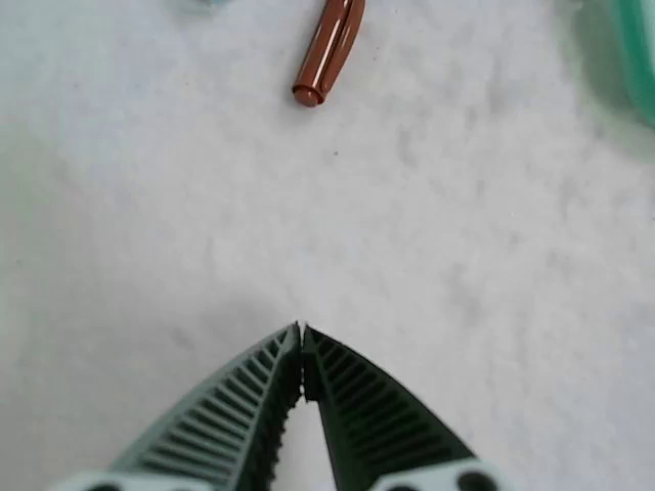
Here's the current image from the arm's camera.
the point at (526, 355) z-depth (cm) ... 13.9
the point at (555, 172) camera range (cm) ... 15.0
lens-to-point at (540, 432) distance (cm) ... 13.5
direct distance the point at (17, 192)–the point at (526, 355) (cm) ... 17.0
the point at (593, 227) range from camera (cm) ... 14.6
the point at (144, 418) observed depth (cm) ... 13.8
